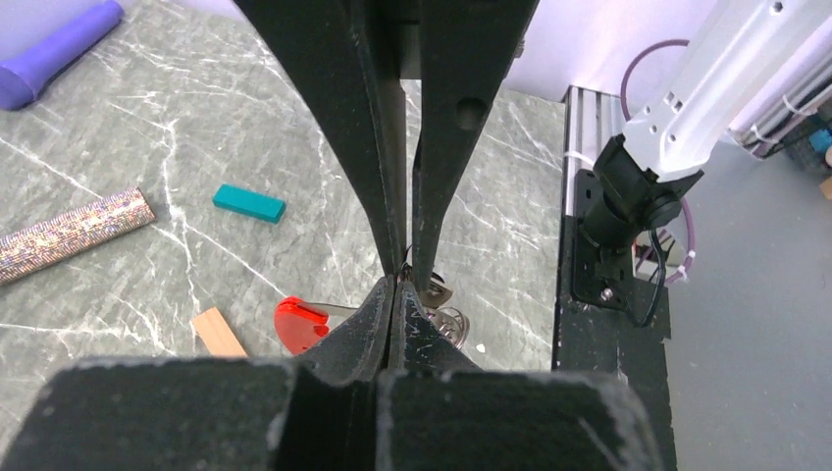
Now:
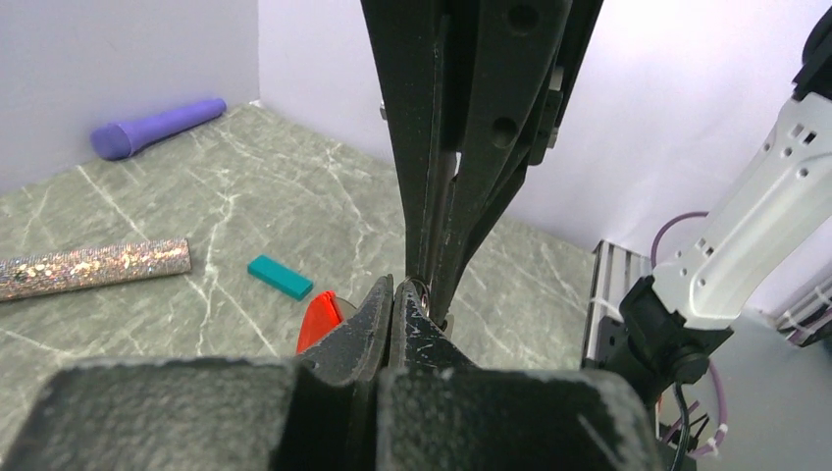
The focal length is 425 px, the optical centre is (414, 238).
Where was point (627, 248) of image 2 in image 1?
[596, 89]
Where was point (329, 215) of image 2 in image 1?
[281, 121]
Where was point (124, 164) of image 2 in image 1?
[32, 111]
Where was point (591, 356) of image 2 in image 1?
[569, 213]
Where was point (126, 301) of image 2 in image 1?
[102, 266]
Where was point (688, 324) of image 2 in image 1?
[660, 179]
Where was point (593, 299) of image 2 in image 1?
[566, 153]
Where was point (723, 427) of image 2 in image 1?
[691, 253]
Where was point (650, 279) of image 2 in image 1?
[621, 138]
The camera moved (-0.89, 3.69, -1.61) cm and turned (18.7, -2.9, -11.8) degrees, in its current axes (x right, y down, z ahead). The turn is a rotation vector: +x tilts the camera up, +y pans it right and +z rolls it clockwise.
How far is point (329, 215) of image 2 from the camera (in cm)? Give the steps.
Match in image 1: (281, 121)
Lens distortion: small
With the camera's turn undone = (281, 121) rotated by (-18.7, 2.9, 11.8) degrees = (321, 241)
Parallax in y = 241 - 215 = 26 px
Pixels from centre = 241 - 238 = 3 px
Depth = (focal length · move down - pixels from centre · move ahead) / parallax = (425 · 3.69 - 3 · (-1.61)) / 26 = (1568.25 - (-4.83)) / 26 = 1573.08 / 26 = 60.5 cm
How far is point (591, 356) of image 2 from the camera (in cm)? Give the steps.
Match in image 1: (569, 213)
Lens distortion: small
With the camera's turn undone = (569, 213) rotated by (-18.7, 2.9, 11.8) degrees = (589, 392)
Parallax in y = 392 - 356 = 36 px
Pixels from centre = 392 - 238 = 154 px
Depth = (focal length · move down - pixels from centre · move ahead) / parallax = (425 · 3.69 - 154 · (-1.61)) / 36 = (1568.25 - (-247.94)) / 36 = 1816.19 / 36 = 50.4 cm
